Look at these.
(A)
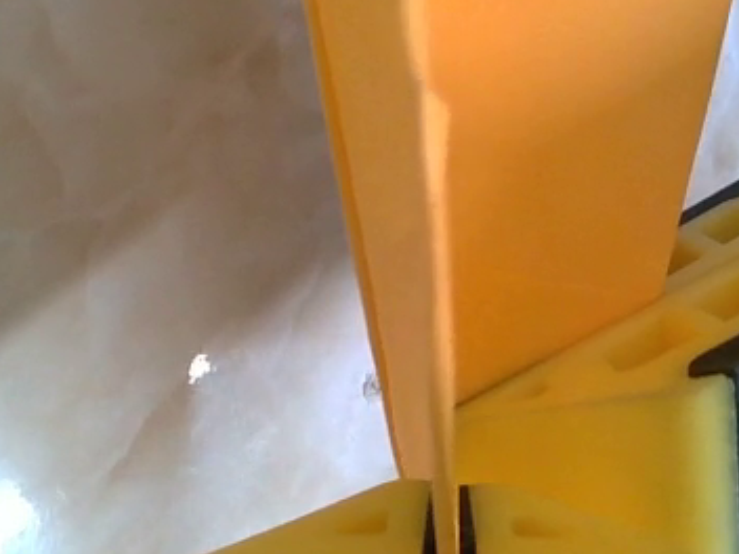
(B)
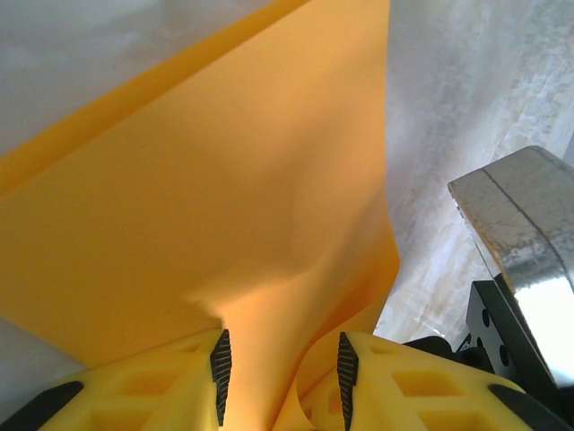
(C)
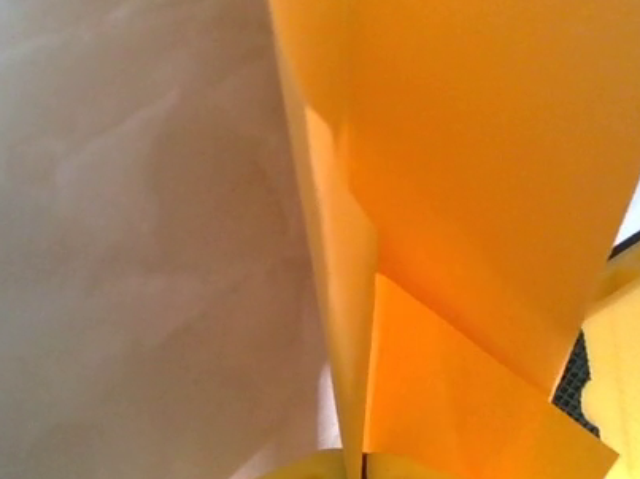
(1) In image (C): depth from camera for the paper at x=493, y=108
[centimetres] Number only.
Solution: 8.4
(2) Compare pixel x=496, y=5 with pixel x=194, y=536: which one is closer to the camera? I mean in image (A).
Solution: pixel x=496, y=5
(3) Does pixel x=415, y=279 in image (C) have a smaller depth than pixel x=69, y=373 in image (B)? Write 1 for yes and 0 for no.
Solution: 0
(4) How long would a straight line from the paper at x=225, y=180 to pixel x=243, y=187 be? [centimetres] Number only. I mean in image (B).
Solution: 0.6
